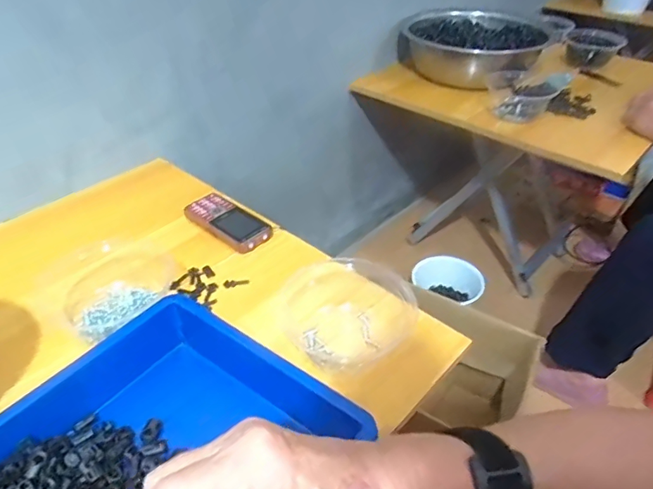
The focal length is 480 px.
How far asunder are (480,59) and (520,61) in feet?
0.325

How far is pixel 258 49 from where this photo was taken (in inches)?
41.44

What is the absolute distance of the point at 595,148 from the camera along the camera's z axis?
106.9 cm

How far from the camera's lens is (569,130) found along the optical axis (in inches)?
40.56

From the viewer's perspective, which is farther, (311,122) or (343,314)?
(311,122)

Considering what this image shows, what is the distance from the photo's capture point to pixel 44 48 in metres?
0.661

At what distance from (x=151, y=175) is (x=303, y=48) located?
0.488m

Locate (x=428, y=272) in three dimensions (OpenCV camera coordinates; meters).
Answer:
(0.269, 0.076, 1.275)

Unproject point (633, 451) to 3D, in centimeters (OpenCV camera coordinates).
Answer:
(17.4, 11.8, 27.3)

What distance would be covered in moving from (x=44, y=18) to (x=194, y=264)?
0.386 m

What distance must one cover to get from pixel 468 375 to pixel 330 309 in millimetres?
604

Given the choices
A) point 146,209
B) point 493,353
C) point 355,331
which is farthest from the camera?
point 493,353

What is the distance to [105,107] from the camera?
0.748 metres

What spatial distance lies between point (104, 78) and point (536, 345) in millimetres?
848

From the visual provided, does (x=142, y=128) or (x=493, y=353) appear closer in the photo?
(x=142, y=128)

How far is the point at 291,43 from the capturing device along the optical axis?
3.476 ft

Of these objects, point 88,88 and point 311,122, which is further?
point 311,122

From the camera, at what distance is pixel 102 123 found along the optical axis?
2.460ft

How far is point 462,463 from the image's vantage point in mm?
249

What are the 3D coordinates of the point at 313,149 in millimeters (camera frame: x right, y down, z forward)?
(-33, -237, 1213)

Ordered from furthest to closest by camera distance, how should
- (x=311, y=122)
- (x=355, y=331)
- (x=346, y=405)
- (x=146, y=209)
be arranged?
(x=311, y=122), (x=146, y=209), (x=355, y=331), (x=346, y=405)

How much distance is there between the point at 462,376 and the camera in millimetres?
1014

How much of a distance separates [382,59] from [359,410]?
1.072 metres
